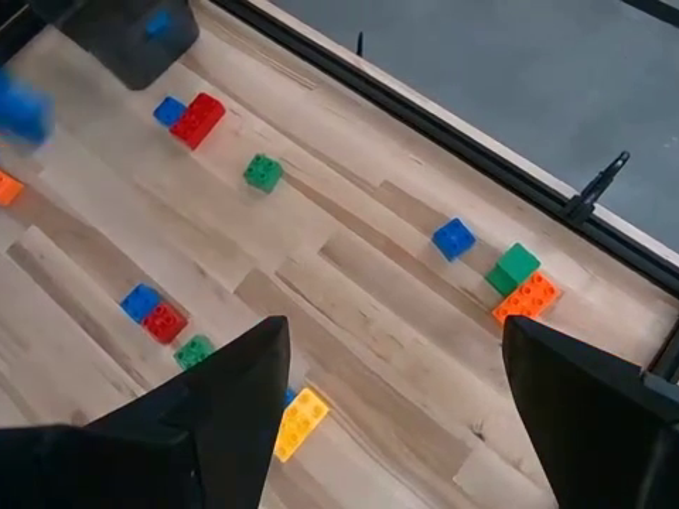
- How far away does the blue block near (454, 239) sit from the point where this was shot?
- 472 mm
- How far is the green cube brick near (262, 174) beyond where the jaws currently end, along the gripper axis?
- 416 mm
- From the wrist camera, does the green cube brick near (262, 174) show up left or right of the gripper?
- left
- Left or right of the claw is the blue block near (454, 239)?
- right
